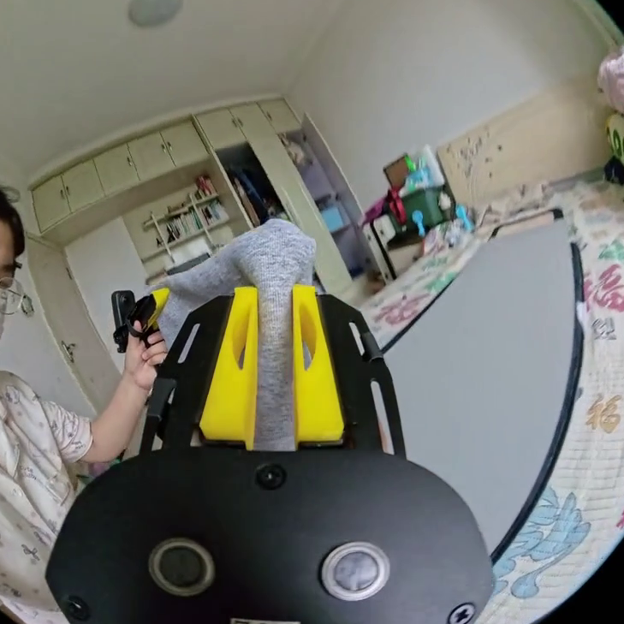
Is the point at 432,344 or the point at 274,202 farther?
the point at 274,202

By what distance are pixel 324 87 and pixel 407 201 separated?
1700mm

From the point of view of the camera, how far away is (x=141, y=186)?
1993 mm

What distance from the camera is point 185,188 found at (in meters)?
2.601

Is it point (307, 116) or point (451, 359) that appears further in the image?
point (307, 116)

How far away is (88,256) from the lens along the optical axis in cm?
213.1

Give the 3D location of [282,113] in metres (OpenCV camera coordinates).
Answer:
(-0.296, -2.643, 2.532)

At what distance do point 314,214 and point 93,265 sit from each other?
9.575 ft

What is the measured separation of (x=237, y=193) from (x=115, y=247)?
5.700ft

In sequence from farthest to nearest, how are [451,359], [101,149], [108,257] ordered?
[108,257]
[101,149]
[451,359]

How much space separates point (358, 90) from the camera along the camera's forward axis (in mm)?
1811

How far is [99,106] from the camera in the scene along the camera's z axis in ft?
3.646

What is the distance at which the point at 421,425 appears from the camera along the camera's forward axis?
1.242ft

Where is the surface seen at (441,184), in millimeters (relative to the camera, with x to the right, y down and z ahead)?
(1200, -1098, 1831)

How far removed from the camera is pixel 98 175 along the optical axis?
1.659m

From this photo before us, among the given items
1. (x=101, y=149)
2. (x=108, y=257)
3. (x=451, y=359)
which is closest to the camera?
(x=451, y=359)

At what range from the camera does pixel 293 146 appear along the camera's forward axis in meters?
2.691

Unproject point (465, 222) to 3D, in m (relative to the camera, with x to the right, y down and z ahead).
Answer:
(1.112, -0.598, 1.475)

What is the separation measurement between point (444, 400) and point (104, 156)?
3388 millimetres

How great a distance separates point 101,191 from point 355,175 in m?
2.934

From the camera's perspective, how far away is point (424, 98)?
57.11 inches

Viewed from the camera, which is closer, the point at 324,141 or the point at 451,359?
the point at 451,359

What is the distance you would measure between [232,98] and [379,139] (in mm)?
1893
